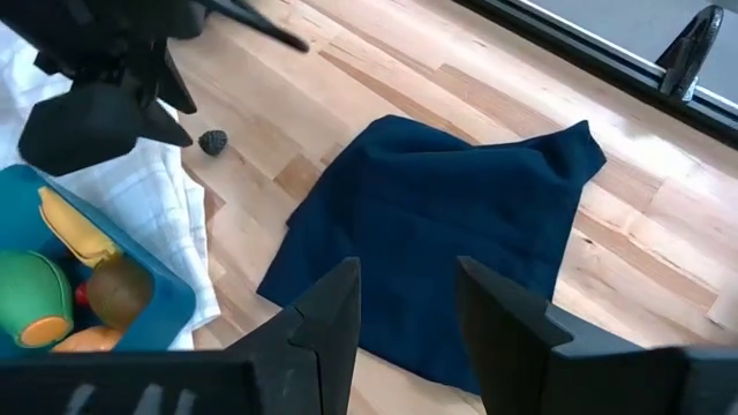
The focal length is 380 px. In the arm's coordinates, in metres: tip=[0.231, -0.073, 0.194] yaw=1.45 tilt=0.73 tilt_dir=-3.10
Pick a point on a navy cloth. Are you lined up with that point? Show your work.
Navy cloth: pixel (421, 200)
Where the gripper would land if it went straight down: (427, 320)
Offset right in the image ≈ -0.001 m
Offset up in the image ≈ 0.097 m
Image right, in the arm's axes = (cos(yaw), sin(yaw)) = (cos(1.45), sin(1.45)) = (0.121, 0.993)
Image up, in the arm's axes = (-sin(yaw), cos(yaw)) = (-0.993, 0.121)
Move = offset right × image right + offset up × image up = -0.001 × (0.121, 0.993) + 0.097 × (-0.993, 0.121) = (-0.096, 0.011) m
Target = tip + move = (0.231, -0.073) + (-0.096, 0.011) = (0.135, -0.062) m
Distance to move = √((-0.096)² + 0.011²) = 0.097 m
Lined up (within 0.02 m)? 0.097 ≥ 0.02, so no
